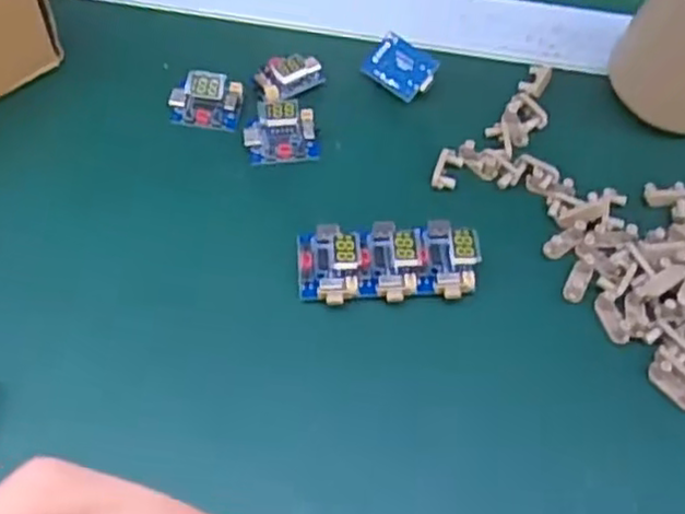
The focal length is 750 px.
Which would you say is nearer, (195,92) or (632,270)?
(632,270)

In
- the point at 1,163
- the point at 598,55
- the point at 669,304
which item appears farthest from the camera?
the point at 598,55

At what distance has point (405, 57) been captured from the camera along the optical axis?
1.088ft

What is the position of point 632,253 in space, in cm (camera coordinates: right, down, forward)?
(11.0, -0.1, 28.8)

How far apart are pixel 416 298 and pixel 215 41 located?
0.161 meters

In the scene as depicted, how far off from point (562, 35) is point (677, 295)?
0.146 metres

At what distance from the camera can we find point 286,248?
11.51 inches

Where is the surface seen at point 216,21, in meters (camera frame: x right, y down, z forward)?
(-0.060, -0.112, 0.358)

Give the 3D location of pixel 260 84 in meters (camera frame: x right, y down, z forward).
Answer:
(-0.036, -0.075, 0.328)

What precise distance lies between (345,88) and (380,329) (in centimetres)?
11.9

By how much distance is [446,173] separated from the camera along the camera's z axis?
1.012 feet

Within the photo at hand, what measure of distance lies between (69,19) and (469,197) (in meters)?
0.209

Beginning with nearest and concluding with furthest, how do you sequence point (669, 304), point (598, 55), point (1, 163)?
point (669, 304) → point (1, 163) → point (598, 55)

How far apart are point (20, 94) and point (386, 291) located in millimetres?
184

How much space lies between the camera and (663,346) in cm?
27.0

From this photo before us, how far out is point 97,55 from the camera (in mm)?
345

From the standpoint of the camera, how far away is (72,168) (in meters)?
0.306

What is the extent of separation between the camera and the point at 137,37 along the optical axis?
13.89 inches

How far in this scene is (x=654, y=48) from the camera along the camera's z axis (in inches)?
11.85

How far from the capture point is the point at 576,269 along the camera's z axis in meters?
0.287

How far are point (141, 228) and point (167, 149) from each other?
0.040 metres

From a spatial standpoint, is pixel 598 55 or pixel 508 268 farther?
pixel 598 55

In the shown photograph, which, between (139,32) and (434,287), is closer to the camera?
(434,287)
